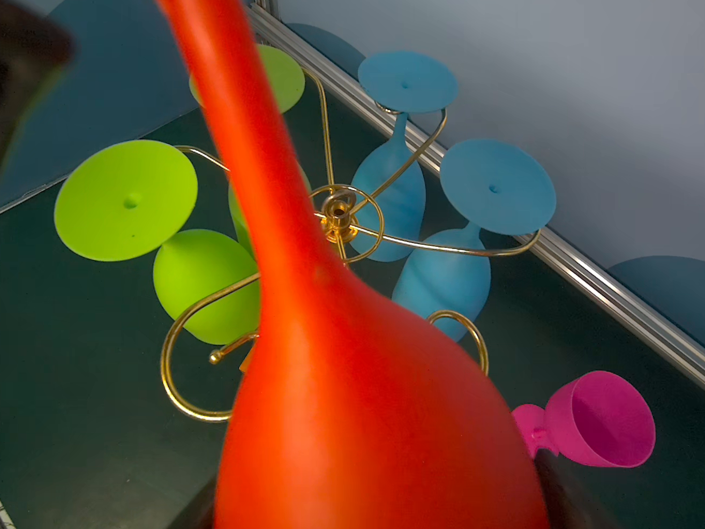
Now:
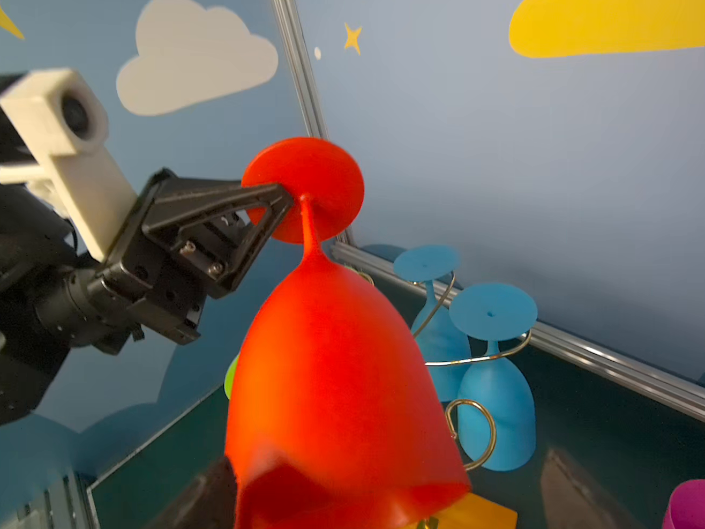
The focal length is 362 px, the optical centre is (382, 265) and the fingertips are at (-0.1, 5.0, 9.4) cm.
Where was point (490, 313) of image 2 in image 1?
[493, 188]
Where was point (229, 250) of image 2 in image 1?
out of view
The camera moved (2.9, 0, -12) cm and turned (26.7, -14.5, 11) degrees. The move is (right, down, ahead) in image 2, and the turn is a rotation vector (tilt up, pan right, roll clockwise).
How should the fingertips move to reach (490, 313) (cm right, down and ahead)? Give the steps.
Match in image 1: (493, 188)
Lens distortion: small
Without the rotation = (493, 188) rotated by (-26.7, 14.5, -11) degrees = (602, 329)
Parallax in x = 602 - 490 = 112 px
Pixels from centre = 602 - 382 = 220 px
Depth = (focal length * move right - pixels from centre * move ahead) / parallax = (362 * 2.9 - 220 * (-12)) / 112 = (1049.8 - (-2640)) / 112 = 3689.8 / 112 = 32.9 cm
Right of the camera: about 9.8 cm
Down from the camera: about 4.0 cm
Offset = (right, down, depth) - fingertips = (9.8, 4.0, 32.9) - (-0.1, 5.0, 9.4) = (9.9, -1.0, 23.5) cm
Between the fingers? no
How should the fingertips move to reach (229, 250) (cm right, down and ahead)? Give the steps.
Match in image 1: out of view, so can't triangulate
Depth: about 23.2 cm
Right of the camera = (x - centre x) * depth / focal length = (229 - 382) * 23.2 / 362 = -9.8 cm
Down from the camera = (y - centre y) * depth / focal length = (250 - 265) * 23.2 / 362 = -1.0 cm
Offset = (right, down, depth) - fingertips = (-9.8, -1.0, 23.2) - (-0.1, 5.0, 9.4) = (-9.7, -6.0, 13.8) cm
Between the fingers? no
